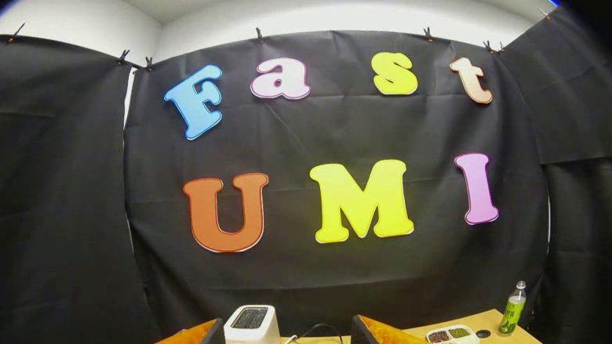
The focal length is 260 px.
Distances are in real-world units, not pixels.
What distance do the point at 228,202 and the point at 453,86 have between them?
1.030 metres

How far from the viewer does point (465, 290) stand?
0.688m

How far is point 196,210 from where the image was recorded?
0.792 meters

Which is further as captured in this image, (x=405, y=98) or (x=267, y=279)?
(x=405, y=98)

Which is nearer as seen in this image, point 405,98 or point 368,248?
point 368,248

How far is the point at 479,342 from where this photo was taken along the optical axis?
41.5cm

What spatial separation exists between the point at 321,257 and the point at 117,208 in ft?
2.457

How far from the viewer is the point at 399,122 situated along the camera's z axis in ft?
2.788

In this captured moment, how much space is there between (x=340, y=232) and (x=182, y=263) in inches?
22.08

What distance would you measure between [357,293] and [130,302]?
806 mm

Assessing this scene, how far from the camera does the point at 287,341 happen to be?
58.7cm

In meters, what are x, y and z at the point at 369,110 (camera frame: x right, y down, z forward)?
(0.225, -0.258, 0.859)

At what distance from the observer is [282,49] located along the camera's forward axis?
917mm

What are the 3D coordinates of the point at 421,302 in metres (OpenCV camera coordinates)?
(0.424, 0.502, 0.703)

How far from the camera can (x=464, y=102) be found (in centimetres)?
84.9

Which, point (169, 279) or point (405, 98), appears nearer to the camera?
point (169, 279)

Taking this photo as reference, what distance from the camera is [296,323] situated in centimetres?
70.1

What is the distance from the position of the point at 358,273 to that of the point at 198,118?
0.859 metres

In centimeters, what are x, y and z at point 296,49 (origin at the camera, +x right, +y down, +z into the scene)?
(-2.8, -57.5, 91.5)

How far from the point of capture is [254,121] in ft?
2.856

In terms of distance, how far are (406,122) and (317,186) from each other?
1.390 ft
